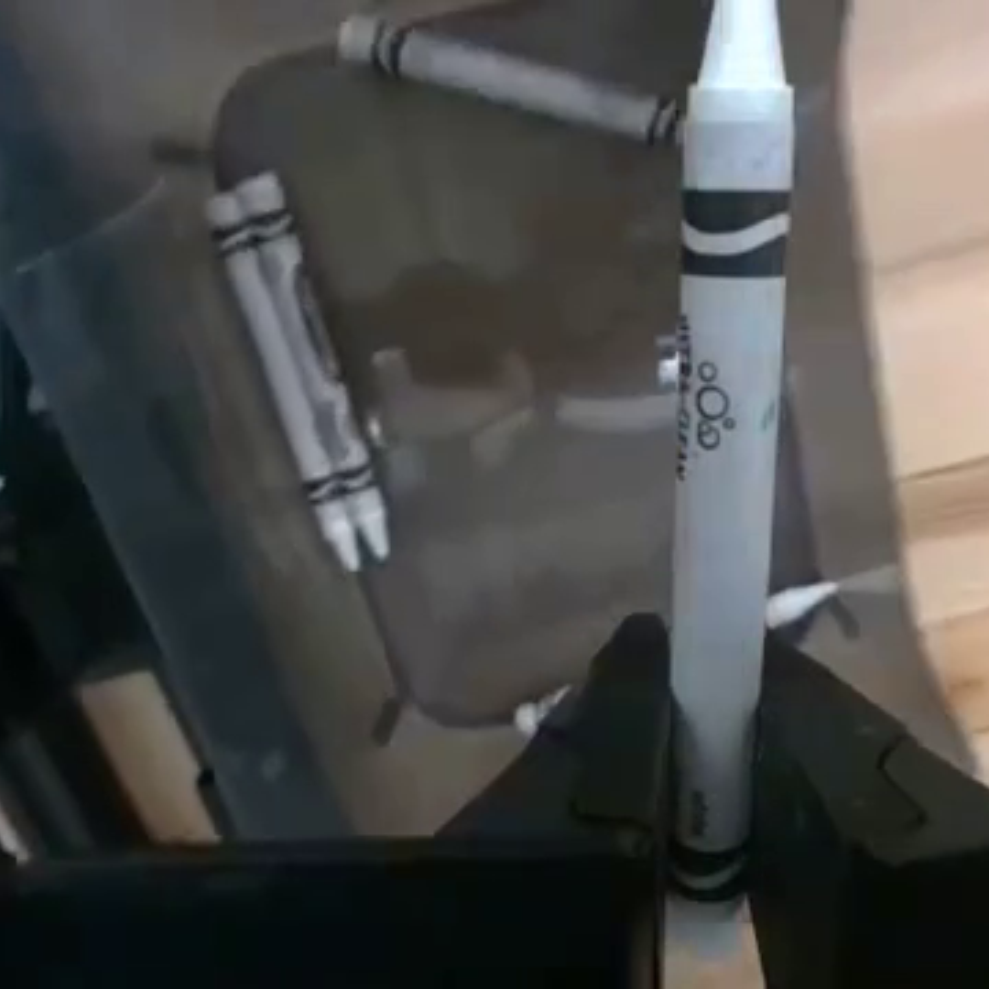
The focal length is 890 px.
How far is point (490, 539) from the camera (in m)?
0.228
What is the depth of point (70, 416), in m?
0.203
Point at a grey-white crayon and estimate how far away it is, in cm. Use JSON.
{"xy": [410, 53], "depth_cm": 19.0}
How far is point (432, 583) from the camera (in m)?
0.231
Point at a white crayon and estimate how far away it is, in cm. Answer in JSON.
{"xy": [234, 243], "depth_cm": 19.7}
